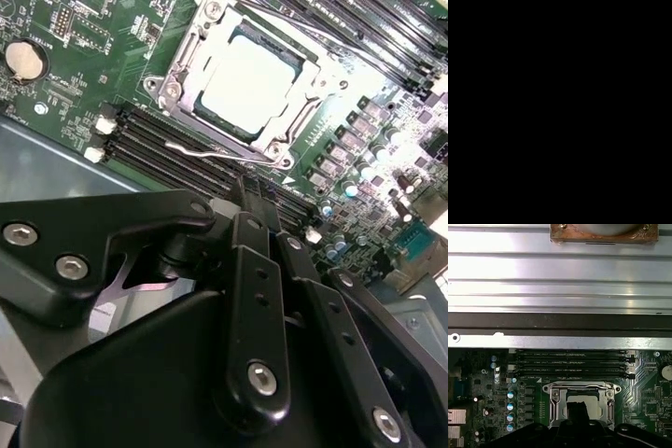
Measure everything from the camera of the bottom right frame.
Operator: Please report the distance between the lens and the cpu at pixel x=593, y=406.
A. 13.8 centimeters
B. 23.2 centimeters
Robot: B
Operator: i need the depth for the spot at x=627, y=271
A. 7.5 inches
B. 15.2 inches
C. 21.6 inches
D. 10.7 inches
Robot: D
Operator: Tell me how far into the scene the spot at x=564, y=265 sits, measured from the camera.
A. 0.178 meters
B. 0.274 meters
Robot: B
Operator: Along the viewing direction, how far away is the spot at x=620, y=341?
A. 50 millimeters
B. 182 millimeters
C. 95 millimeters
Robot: C
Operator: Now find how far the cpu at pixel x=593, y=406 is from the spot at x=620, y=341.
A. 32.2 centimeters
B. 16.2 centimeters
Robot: B
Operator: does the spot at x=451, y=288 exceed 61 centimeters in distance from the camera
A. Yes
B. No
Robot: B
